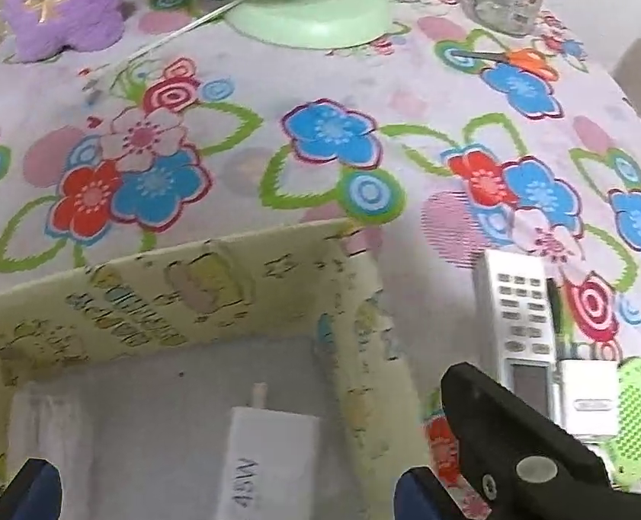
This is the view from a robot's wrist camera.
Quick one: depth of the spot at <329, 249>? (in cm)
roughly 20.2 centimeters
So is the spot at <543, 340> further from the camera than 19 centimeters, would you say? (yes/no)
yes
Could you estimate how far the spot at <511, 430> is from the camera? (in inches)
roughly 3.2 inches
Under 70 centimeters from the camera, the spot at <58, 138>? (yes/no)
yes
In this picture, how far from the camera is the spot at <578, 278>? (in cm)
roughly 31.5 centimeters
